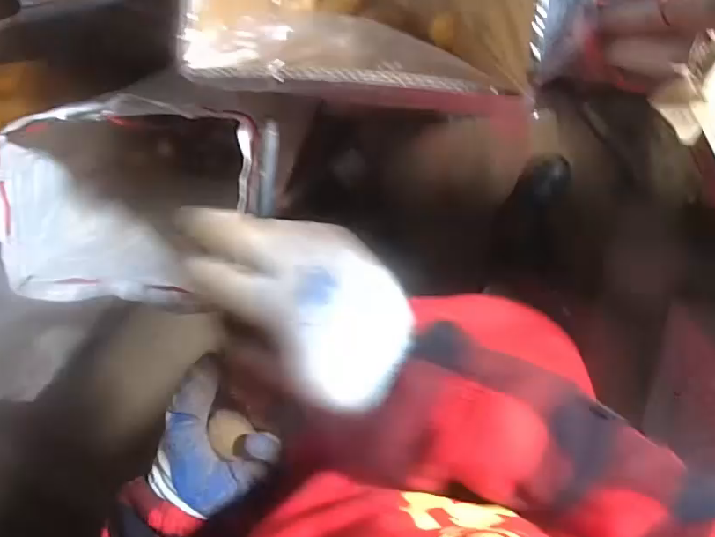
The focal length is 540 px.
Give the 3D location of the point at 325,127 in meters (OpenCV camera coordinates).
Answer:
(-0.067, -0.296, 1.110)

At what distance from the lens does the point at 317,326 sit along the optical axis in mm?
279

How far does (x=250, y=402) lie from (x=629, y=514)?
25.9cm

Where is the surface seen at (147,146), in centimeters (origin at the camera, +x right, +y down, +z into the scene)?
(-31.3, -19.2, 76.1)

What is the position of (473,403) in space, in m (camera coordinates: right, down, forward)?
(0.059, 0.068, 0.266)

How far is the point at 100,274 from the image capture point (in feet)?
1.84

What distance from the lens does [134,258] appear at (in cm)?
60.7

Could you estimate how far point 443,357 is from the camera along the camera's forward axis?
0.29m

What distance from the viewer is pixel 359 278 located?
0.31m

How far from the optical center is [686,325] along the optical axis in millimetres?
757

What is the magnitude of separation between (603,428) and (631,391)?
886mm

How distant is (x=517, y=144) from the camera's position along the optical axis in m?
1.07

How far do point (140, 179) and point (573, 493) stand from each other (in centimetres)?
68.8

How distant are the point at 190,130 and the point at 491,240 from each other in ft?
2.10

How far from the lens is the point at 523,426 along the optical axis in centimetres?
26.0

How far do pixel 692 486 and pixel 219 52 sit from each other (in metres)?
0.82

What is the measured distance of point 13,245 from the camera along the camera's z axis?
494 mm
